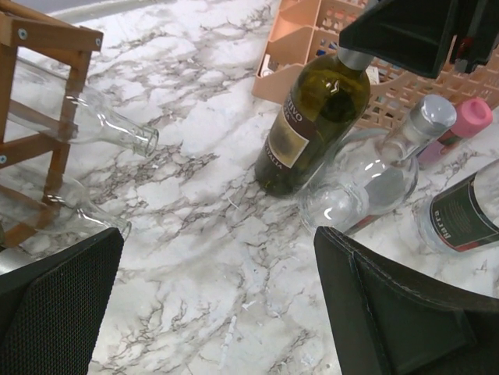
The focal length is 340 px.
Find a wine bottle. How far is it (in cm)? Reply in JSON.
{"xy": [326, 103], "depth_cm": 31.0}
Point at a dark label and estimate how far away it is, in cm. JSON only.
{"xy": [463, 226], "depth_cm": 41.0}
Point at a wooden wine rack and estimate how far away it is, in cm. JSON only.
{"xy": [15, 26], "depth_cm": 24.9}
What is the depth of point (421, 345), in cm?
7.0
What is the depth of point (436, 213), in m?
0.450
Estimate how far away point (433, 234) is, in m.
0.458
